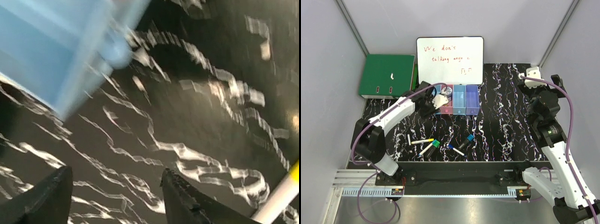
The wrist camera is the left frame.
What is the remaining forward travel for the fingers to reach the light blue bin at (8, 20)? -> about 12.8cm
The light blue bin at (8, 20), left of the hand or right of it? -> left
